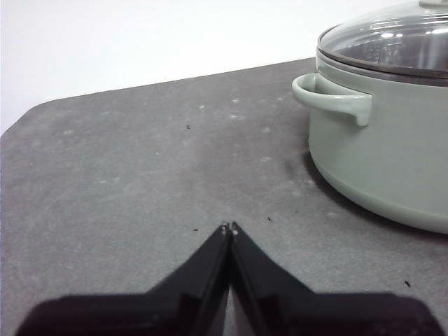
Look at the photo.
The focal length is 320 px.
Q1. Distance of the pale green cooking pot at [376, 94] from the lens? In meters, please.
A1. 0.224 meters.

